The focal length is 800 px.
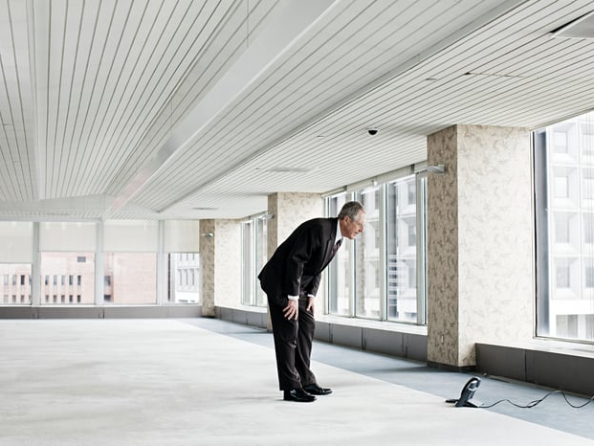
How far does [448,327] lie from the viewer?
344 inches

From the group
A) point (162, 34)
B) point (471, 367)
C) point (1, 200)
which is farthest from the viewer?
point (1, 200)

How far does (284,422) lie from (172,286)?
17.9m

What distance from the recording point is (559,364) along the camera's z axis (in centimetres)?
699

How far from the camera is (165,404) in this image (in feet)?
19.2

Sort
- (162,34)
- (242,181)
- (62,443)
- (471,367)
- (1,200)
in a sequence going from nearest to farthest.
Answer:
(62,443) < (162,34) < (471,367) < (242,181) < (1,200)

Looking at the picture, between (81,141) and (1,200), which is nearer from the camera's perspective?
(81,141)

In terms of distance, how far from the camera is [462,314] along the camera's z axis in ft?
28.1

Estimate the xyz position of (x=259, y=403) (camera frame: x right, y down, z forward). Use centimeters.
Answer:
(-27, 131, 582)

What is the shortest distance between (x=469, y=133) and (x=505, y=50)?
2.90m

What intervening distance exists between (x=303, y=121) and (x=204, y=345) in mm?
4254

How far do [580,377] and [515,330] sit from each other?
205 centimetres

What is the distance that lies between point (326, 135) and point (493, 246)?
2.27 m

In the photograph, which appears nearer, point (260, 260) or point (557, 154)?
point (557, 154)

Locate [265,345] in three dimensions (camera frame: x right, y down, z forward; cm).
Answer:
(-46, 178, 1157)

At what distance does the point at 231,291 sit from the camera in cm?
2197

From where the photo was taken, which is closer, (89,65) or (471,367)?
(89,65)

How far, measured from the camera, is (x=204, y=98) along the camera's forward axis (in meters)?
6.43

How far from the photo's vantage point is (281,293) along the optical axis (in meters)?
5.76

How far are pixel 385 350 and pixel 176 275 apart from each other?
13.0m

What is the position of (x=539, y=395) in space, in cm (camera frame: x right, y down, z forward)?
(200, 143, 663)

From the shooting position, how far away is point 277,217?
15083 millimetres

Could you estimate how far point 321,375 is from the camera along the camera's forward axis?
25.0 ft
